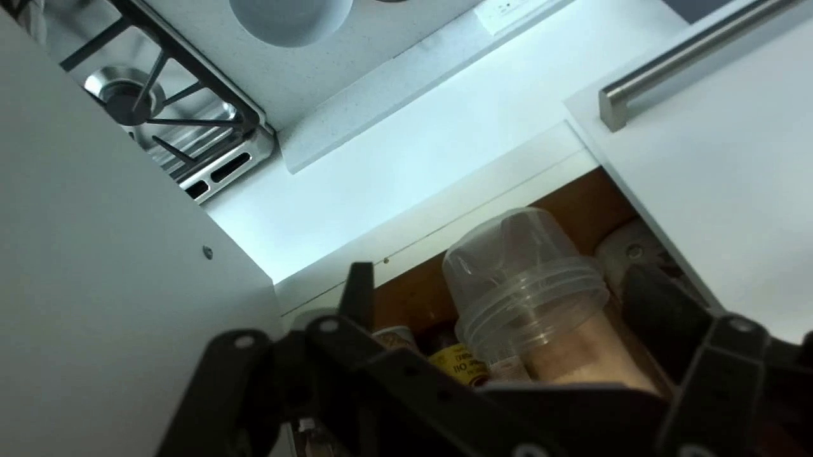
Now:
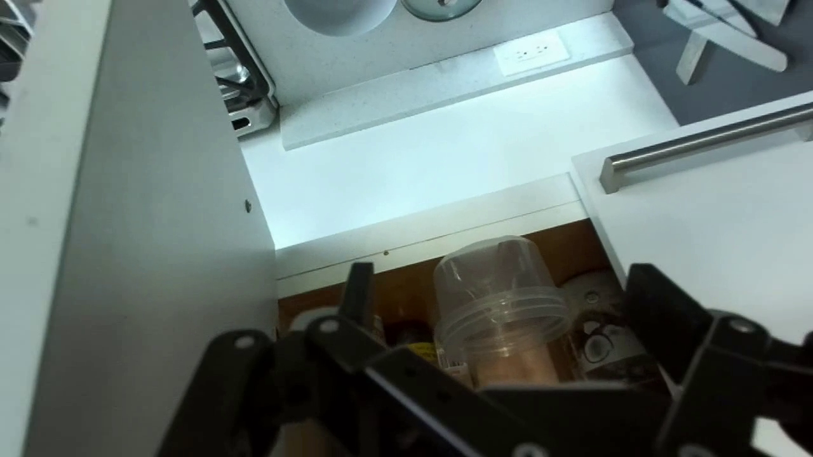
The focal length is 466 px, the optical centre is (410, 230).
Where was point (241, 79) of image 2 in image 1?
[230, 115]
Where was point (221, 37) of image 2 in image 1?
[195, 80]
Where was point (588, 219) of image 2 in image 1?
[600, 168]
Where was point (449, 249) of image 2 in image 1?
[452, 239]
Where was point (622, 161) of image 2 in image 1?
[617, 90]
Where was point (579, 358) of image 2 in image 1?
hidden
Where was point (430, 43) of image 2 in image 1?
[406, 24]
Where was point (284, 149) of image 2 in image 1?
[290, 173]
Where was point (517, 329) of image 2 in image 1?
[554, 309]
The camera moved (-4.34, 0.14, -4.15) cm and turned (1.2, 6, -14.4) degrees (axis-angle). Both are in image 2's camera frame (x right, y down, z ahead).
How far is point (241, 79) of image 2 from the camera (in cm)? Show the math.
In image 1: (230, 115)
Lens distortion: small
Corrected for the turn = (230, 115) rotated by (-1.2, -6, 14.4) degrees = (208, 72)
Parallax in x = 208 − 241 = -33 px
Pixels from centre = 208 − 410 = -202 px
Depth = (focal length × move right − pixels from centre × move ahead) ÷ parallax = (466 × (-4.34) − (-202) × (-4.15)) ÷ (-33) = (-2022.44 − 838.3) ÷ (-33) = -2860.74 ÷ (-33) = 86.7 cm
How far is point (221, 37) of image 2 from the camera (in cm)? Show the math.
In image 1: (195, 80)
Lens distortion: small
Corrected for the turn = (195, 80) rotated by (-1.2, -6, 14.4) degrees = (181, 26)
Parallax in x = 181 − 221 = -40 px
Pixels from centre = 181 − 410 = -229 px
Depth = (focal length × move right − pixels from centre × move ahead) ÷ parallax = (466 × (-4.34) − (-229) × (-4.15)) ÷ (-40) = (-2022.44 − 950.35) ÷ (-40) = -2972.79 ÷ (-40) = 74.3 cm
